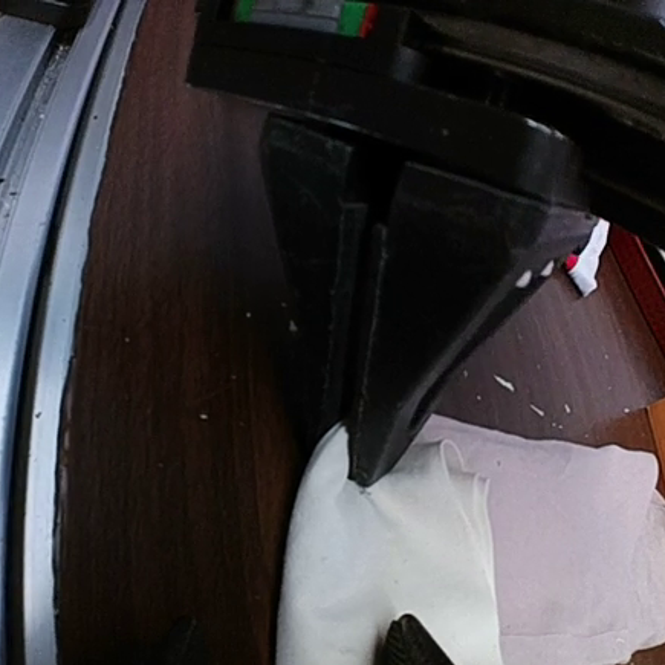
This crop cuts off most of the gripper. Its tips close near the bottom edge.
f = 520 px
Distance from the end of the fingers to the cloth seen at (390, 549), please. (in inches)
1.4

